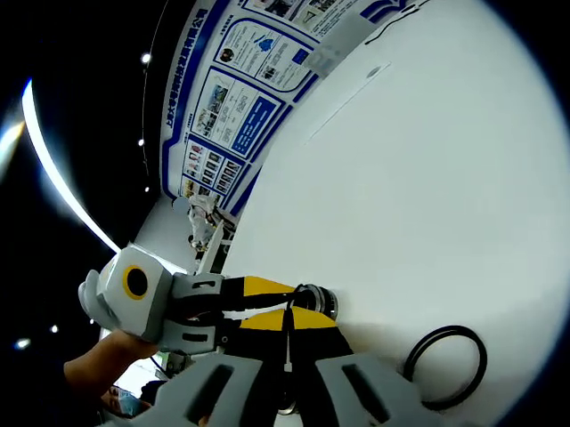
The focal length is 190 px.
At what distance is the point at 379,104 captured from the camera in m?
0.205

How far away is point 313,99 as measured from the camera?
2.171ft

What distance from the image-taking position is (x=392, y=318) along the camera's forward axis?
89 millimetres

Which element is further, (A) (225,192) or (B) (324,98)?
(A) (225,192)

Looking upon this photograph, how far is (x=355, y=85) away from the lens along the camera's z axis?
0.316 meters

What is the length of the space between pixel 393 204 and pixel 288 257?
154 millimetres

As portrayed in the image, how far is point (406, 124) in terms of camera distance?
145 millimetres

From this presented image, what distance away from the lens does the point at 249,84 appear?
5.737ft

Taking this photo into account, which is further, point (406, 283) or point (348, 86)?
point (348, 86)

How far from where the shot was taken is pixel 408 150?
0.437 feet

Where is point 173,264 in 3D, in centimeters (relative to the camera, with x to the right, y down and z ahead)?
(-246.8, 95.3, 341.0)

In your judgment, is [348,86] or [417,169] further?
[348,86]

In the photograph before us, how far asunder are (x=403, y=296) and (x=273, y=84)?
2.287 metres

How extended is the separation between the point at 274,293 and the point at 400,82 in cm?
30.6

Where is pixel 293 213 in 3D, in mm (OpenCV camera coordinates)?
(8, -10, 299)

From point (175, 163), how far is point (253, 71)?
232.7cm

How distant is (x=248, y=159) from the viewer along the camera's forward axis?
2778 mm

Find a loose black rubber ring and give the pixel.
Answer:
(445, 365)
